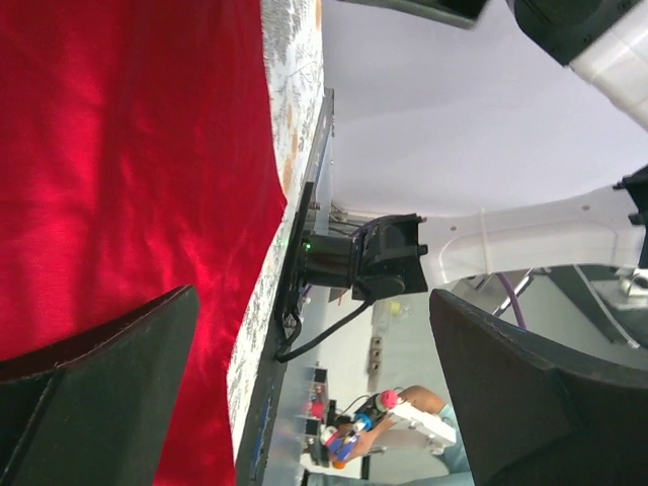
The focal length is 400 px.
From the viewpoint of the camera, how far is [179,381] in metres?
0.130

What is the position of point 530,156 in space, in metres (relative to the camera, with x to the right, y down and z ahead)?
(0.359, -0.151, 0.660)

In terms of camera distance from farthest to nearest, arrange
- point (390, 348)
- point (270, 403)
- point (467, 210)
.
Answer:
point (390, 348)
point (467, 210)
point (270, 403)

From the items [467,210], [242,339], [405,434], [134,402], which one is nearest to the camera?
[134,402]

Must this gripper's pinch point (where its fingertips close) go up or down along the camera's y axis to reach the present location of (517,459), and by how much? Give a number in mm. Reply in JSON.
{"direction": "down", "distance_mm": 27}

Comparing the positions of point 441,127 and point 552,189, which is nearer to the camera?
point 441,127

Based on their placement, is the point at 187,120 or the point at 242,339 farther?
the point at 242,339

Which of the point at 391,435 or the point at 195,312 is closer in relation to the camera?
the point at 195,312

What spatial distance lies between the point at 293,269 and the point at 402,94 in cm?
34.3

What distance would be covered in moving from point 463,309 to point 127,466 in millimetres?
97

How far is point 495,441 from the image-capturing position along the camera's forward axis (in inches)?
3.67

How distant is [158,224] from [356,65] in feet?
1.664

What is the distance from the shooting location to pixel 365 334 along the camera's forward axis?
2.634 meters

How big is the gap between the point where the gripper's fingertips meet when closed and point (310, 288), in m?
0.433

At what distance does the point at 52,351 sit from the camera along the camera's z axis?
0.271ft

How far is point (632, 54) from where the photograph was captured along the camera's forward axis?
241 millimetres

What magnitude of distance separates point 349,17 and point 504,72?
23.0 centimetres

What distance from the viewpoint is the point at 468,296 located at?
1020 millimetres

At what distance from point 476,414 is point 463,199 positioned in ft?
2.345

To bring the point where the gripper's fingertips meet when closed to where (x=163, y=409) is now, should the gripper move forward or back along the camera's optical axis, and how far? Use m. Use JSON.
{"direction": "back", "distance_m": 0.033}

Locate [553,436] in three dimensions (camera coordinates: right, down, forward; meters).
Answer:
(0.043, 0.034, 0.071)

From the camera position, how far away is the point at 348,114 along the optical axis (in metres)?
0.648

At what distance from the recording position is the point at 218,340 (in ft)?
0.759

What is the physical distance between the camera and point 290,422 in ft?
1.854

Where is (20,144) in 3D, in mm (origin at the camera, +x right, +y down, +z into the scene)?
(-67, -23, 89)

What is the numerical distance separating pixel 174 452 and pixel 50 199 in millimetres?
136

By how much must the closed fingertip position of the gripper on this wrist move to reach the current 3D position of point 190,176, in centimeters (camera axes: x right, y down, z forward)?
(-5.4, -4.9, 2.6)
